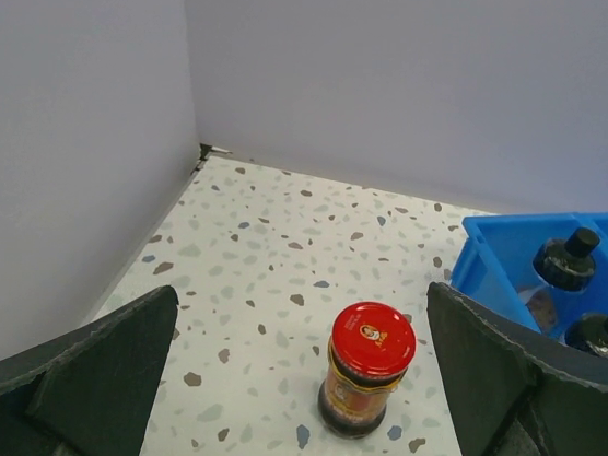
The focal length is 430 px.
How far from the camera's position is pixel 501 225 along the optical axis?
476 millimetres

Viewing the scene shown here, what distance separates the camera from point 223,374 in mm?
442

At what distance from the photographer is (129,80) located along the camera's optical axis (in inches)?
20.33

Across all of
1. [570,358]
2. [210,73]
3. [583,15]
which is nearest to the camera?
[570,358]

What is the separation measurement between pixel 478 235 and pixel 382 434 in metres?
0.227

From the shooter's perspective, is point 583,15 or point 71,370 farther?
point 583,15

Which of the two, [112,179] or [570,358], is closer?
[570,358]

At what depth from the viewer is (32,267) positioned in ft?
1.415

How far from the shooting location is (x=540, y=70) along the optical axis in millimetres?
534

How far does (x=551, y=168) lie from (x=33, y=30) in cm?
65.9

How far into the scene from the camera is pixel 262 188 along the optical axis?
66.6 cm

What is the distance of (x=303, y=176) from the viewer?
0.696 m

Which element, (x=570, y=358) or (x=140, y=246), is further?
(x=140, y=246)

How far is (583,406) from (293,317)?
447 mm

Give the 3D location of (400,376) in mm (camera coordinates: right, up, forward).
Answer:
(74, -114, 325)

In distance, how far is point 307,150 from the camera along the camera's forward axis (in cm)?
71.1

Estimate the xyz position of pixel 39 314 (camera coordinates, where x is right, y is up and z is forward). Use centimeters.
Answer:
(-27.3, -8.9, 45.4)

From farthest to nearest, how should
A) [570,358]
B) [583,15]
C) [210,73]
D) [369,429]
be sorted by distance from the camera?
1. [210,73]
2. [583,15]
3. [369,429]
4. [570,358]

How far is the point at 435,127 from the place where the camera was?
2.051ft

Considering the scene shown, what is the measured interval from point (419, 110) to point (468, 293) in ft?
0.918

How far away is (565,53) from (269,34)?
0.392 meters

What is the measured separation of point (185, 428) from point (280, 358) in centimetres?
11.3

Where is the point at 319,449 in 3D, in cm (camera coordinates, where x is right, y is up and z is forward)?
(1.5, -20.5, 39.4)
